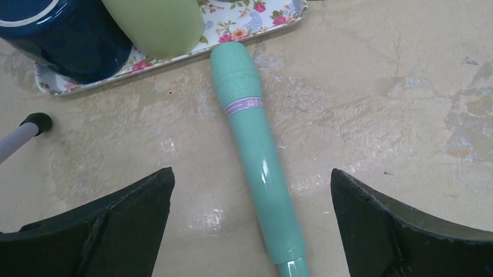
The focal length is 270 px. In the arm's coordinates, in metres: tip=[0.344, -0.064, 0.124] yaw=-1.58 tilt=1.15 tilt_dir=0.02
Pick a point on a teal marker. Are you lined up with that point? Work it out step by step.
Teal marker: pixel (234, 70)
Where the gripper would land if it went straight down: (260, 188)
Error right in the picture ≈ -0.024 m
Error up in the picture ≈ 0.103 m
Picture right, in the arm's axes = (cos(yaw), sin(yaw)) = (cos(-1.58), sin(-1.58)) = (-0.009, -1.000)
Picture up, in the arm's axes = (-sin(yaw), cos(yaw)) = (1.000, -0.009)
Move = error right × picture right + error up × picture up = -0.024 × (-0.009, -1.000) + 0.103 × (1.000, -0.009) = (0.103, 0.023) m
New position = tip + move = (0.344, -0.064) + (0.103, 0.023) = (0.447, -0.041) m
Distance to move = √(0.103² + 0.023²) = 0.106 m
Lined up (within 0.02 m)? 0.106 ≥ 0.02, so no
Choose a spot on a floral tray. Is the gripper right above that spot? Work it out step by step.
Floral tray: pixel (270, 10)
Where the gripper would land if it went straight down: (260, 188)
Error right in the picture ≈ 0.008 m
Error up in the picture ≈ 0.201 m
Picture right, in the arm's axes = (cos(yaw), sin(yaw)) = (cos(-1.58), sin(-1.58)) = (-0.009, -1.000)
Picture up, in the arm's axes = (-sin(yaw), cos(yaw)) = (1.000, -0.009)
Move = error right × picture right + error up × picture up = 0.008 × (-0.009, -1.000) + 0.201 × (1.000, -0.009) = (0.201, -0.010) m
New position = tip + move = (0.344, -0.064) + (0.201, -0.010) = (0.545, -0.074) m
Distance to move = √(0.201² + (-0.010)²) = 0.201 m
Lined up (within 0.02 m)? 0.201 ≥ 0.02, so no
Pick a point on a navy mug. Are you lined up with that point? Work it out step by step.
Navy mug: pixel (59, 26)
Where the gripper would land if it went straight down: (260, 188)
Error right in the picture ≈ -0.161 m
Error up in the picture ≈ 0.123 m
Picture right, in the arm's axes = (cos(yaw), sin(yaw)) = (cos(-1.58), sin(-1.58)) = (-0.009, -1.000)
Picture up, in the arm's axes = (-sin(yaw), cos(yaw)) = (1.000, -0.009)
Move = error right × picture right + error up × picture up = -0.161 × (-0.009, -1.000) + 0.123 × (1.000, -0.009) = (0.124, 0.160) m
New position = tip + move = (0.344, -0.064) + (0.124, 0.160) = (0.468, 0.096) m
Distance to move = √(0.124² + 0.160²) = 0.202 m
Lined up (within 0.02 m)? 0.202 ≥ 0.02, so no
